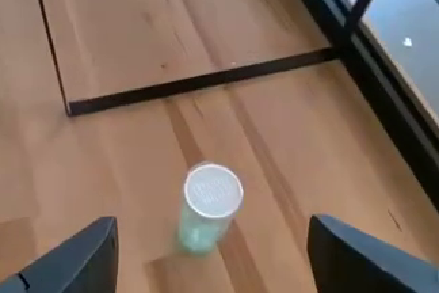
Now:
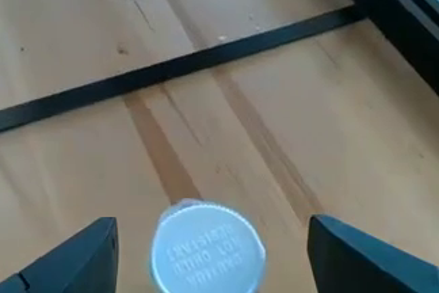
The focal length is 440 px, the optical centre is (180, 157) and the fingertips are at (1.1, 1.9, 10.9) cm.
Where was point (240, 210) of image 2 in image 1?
[235, 174]
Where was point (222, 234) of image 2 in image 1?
[224, 183]
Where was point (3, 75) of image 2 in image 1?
[83, 74]
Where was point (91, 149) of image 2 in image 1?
[140, 134]
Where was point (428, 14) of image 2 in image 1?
[378, 63]
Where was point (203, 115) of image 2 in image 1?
[217, 119]
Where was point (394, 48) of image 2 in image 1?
[355, 84]
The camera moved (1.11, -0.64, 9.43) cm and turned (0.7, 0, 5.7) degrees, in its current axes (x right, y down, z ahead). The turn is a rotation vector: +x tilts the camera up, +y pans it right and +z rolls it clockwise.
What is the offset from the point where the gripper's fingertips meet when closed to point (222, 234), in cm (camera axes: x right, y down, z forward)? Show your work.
In image 1: (224, 183)
Lens distortion: small
Without the rotation = (224, 183) rotated by (-0.7, 0, -5.7) degrees = (227, 184)
Disparity in y = 184 − 234 = -50 px
Pixels from centre = 184 − 157 = 27 px
Depth = (focal length × move down − pixels from centre × move ahead) / disparity = (440 × (-0.64) − 27 × 9.43) / (-50) = (-281.6 − 254.61) / (-50) = -536.21 / (-50) = 10.7 cm
Right of the camera = (x − centre x) × depth / focal length = (222 − 180) × 10.7 / 440 = 1.0 cm
Down from the camera = (y − centre y) × depth / focal length = (234 − 157) × 10.7 / 440 = 1.9 cm
Offset = (right, down, depth) − fingertips = (1.0, 1.9, 10.7) − (1.1, 1.9, 10.9) = (-0.1, 0.0, -0.2) cm
Between the fingers? yes
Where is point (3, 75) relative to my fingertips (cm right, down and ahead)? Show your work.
In image 1: (83, 74)
Lens distortion: small
Without the rotation = (83, 74) rotated by (-0.7, 0, -5.7) degrees = (76, 90)
Disparity in x = 76 − 3 = 73 px
Pixels from centre = 76 − 180 = -104 px
Depth = (focal length × move right − pixels from centre × move ahead) / disparity = (440 × 1.11 − (-104) × 9.43) / 73 = (488.4 − (-980.72)) / 73 = 1469.12 / 73 = 20.1 cm
Right of the camera = (x − centre x) × depth / focal length = (3 − 180) × 20.1 / 440 = -8.1 cm
Down from the camera = (y − centre y) × depth / focal length = (75 − 157) × 20.1 / 440 = -3.7 cm
Offset = (right, down, depth) − fingertips = (-8.1, -3.7, 20.1) − (1.1, 1.9, 10.9) = (-9.2, -5.6, 9.2) cm
Between the fingers? no
